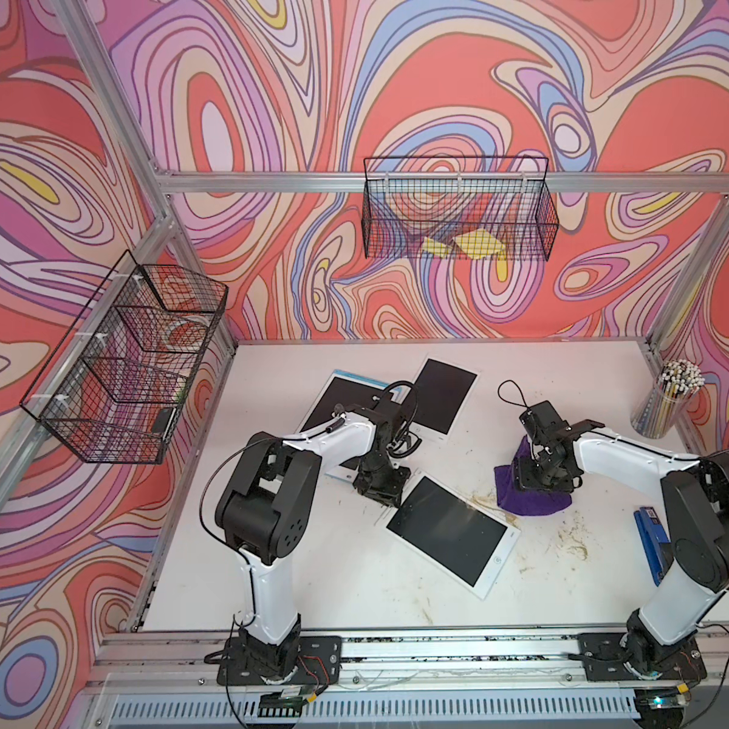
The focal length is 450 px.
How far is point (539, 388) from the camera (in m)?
1.127
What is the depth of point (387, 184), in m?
0.893
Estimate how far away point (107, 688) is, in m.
0.730
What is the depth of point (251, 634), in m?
0.638
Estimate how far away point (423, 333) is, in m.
1.256
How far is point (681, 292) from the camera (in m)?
1.134
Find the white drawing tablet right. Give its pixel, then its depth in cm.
(466, 542), 88.3 cm
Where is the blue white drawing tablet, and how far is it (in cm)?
(355, 390), 112.7 cm
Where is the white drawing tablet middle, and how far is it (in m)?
(440, 389), 1.134 m
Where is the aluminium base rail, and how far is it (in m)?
(466, 680), 0.739 m
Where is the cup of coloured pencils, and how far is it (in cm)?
(658, 409), 97.0 cm
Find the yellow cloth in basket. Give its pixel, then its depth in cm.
(479, 243), 92.6 cm
